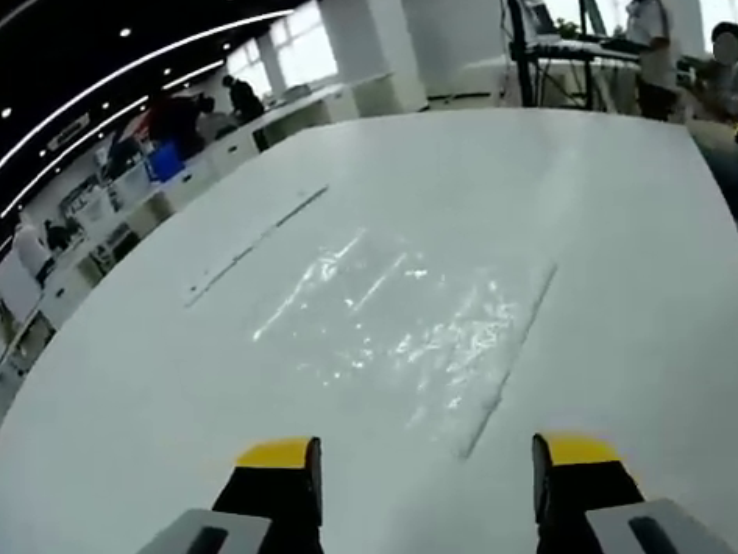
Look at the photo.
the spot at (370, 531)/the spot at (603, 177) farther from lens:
the spot at (603, 177)
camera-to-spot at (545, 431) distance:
15 cm
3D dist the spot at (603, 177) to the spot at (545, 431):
34 cm
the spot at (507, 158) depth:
43 cm
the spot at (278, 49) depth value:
473 cm
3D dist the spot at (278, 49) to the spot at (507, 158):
609 cm
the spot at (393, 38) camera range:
363 cm
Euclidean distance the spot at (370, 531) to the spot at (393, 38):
485 cm
